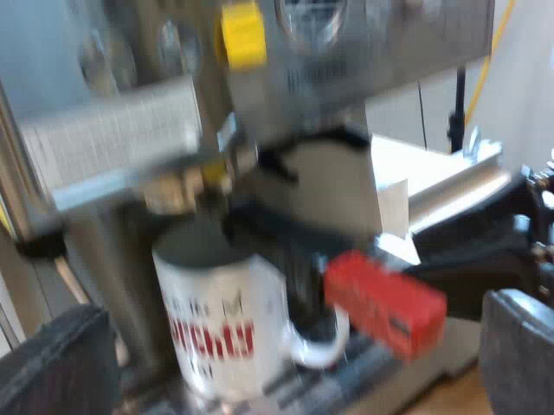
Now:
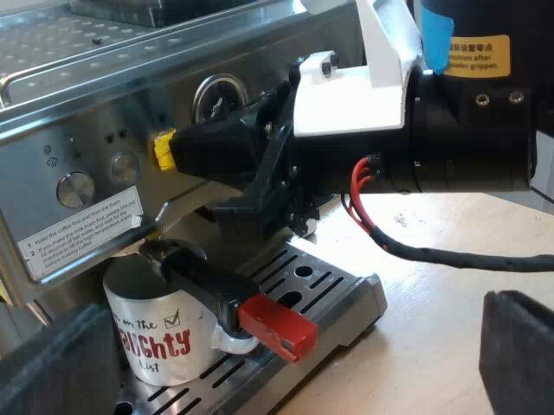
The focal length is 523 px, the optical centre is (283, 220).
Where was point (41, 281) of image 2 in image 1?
[52, 197]
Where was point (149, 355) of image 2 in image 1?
[202, 354]
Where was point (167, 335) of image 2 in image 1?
[226, 327]
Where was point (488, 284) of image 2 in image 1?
out of view
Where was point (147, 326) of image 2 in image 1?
[202, 313]
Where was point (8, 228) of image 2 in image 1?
[6, 102]
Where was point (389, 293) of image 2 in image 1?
hidden
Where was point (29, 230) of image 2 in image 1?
[38, 113]
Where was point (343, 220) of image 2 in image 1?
hidden
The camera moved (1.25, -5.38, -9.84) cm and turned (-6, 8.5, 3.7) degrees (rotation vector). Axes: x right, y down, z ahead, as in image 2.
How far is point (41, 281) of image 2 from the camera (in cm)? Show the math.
Same point in image 1: (52, 197)
Lens distortion: small
Corrected for the turn = (52, 197) rotated by (6, -8.5, -3.7) degrees = (-54, 156)
Shift in y = 156 − 281 = -125 px
Pixels from centre = 156 − 220 = -64 px
Depth = (focal length × move down − pixels from centre × move ahead) ÷ shift = (523 × (-5.38) − (-64) × (-9.84)) ÷ (-125) = (-2813.74 − 629.76) ÷ (-125) = -3443.5 ÷ (-125) = 27.5 cm
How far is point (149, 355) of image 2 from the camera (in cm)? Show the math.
Same point in image 1: (202, 354)
Lens distortion: small
Corrected for the turn = (202, 354) rotated by (6, -8.5, -3.7) degrees = (130, 308)
Shift in y = 308 − 355 = -47 px
Pixels from centre = 308 − 220 = 88 px
Depth = (focal length × move down − pixels from centre × move ahead) ÷ shift = (523 × (-5.38) − 88 × (-9.84)) ÷ (-47) = (-2813.74 − (-865.92)) ÷ (-47) = -1947.82 ÷ (-47) = 41.4 cm
